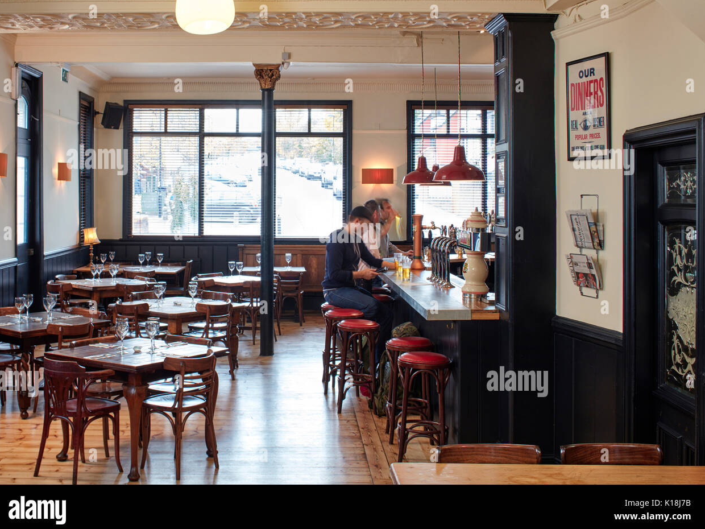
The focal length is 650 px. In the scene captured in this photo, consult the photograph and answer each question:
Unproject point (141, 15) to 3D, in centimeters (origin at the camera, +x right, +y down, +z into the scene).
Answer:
(-168, -198, 512)

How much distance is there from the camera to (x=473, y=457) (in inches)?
102

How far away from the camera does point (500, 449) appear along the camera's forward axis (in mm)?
2607

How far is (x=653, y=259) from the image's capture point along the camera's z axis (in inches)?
154

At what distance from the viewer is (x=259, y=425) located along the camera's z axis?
18.3ft

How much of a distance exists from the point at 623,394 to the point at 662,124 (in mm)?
1647

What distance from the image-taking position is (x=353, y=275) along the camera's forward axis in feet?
22.5

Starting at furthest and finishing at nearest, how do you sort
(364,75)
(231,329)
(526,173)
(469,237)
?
(364,75), (469,237), (231,329), (526,173)

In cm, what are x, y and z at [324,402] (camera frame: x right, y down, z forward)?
(-28, 135, 633)

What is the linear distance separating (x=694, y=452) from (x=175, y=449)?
3.20 metres

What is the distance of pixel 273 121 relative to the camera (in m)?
8.10

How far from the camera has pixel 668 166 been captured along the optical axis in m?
3.75

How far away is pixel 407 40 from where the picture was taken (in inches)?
326

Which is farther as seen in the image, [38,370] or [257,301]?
[257,301]

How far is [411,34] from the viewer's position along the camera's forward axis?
824 centimetres

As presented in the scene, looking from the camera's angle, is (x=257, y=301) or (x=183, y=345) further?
(x=257, y=301)

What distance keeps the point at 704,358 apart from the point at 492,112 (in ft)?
31.1

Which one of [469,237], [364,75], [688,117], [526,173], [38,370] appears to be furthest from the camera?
[364,75]

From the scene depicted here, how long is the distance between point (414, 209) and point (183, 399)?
7.98 meters

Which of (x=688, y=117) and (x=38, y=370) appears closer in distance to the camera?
(x=688, y=117)

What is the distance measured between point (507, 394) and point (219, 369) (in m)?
4.00

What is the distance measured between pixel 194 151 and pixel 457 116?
4.93 metres

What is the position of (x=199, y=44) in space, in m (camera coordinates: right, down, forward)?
(-1.93, -2.78, 8.14)
